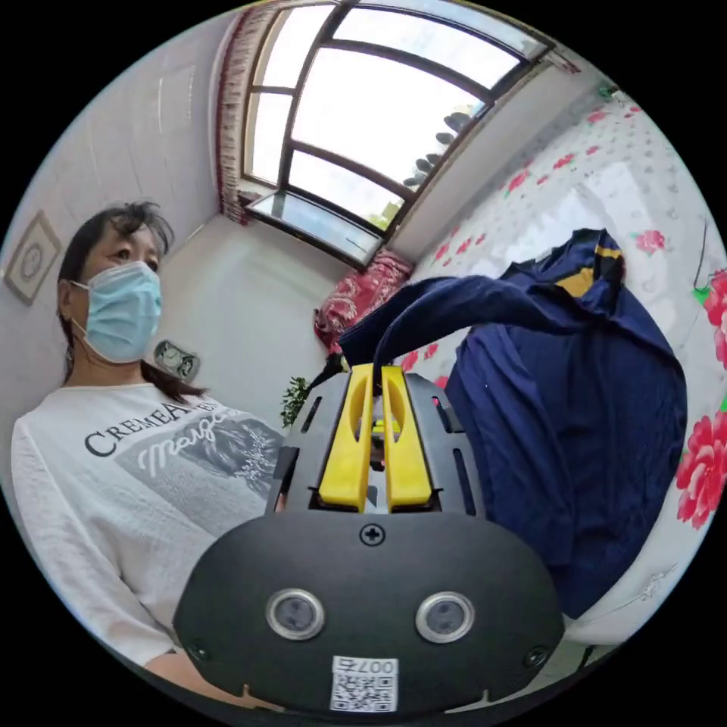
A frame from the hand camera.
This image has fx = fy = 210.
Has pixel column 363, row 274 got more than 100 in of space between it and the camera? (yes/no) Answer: No.
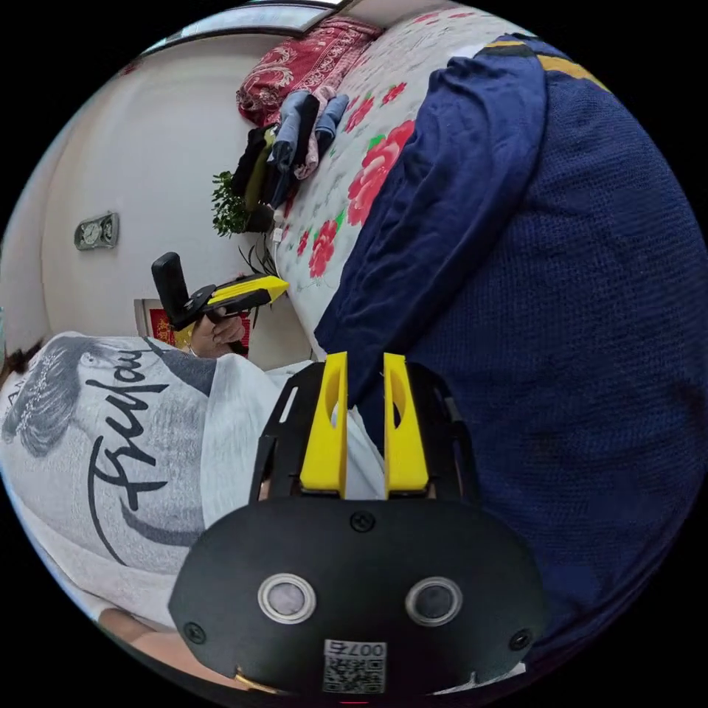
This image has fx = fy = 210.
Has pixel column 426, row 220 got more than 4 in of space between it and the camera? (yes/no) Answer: Yes.
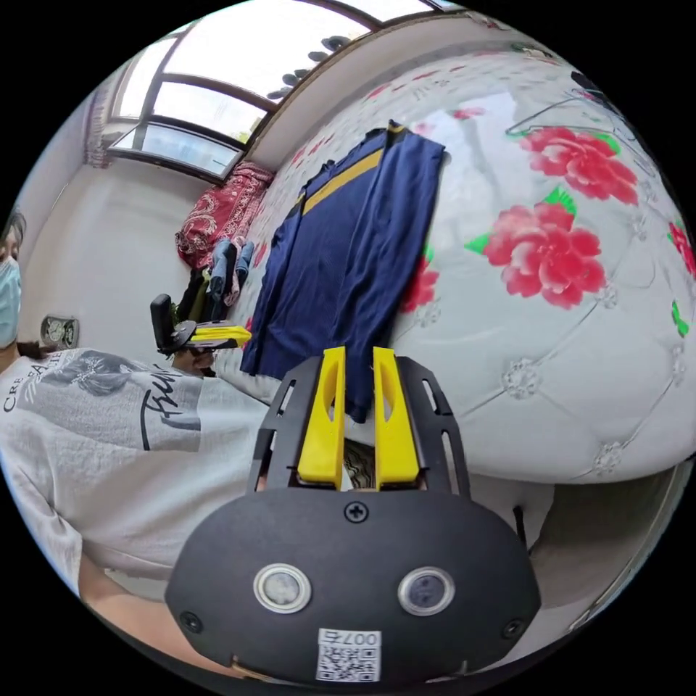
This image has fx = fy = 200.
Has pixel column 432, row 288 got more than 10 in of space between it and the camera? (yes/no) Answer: No.
